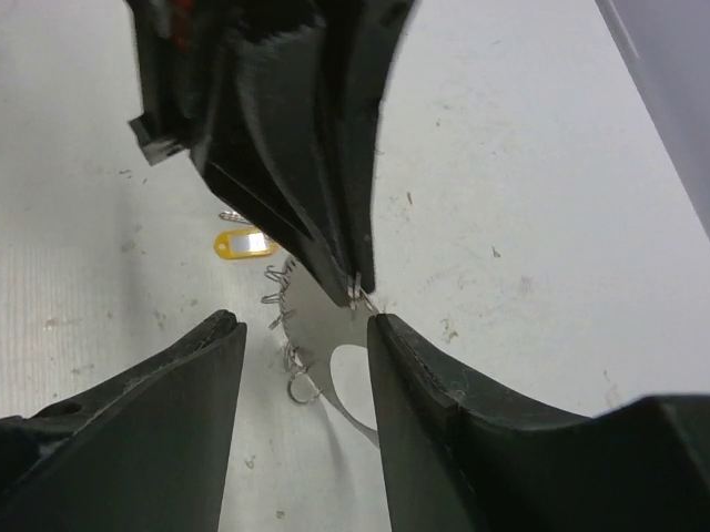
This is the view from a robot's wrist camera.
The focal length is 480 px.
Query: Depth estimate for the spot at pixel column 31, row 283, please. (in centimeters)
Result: Roughly 30.3 cm from the viewpoint.
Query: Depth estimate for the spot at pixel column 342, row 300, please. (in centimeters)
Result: Roughly 19.2 cm from the viewpoint.
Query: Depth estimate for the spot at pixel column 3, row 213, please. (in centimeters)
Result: Roughly 31.3 cm from the viewpoint.
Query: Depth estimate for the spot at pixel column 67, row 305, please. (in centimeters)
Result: Roughly 30.6 cm from the viewpoint.
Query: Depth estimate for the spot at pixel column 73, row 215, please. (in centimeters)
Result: Roughly 32.9 cm from the viewpoint.
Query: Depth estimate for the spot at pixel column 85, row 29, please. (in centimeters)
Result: Roughly 38.9 cm from the viewpoint.
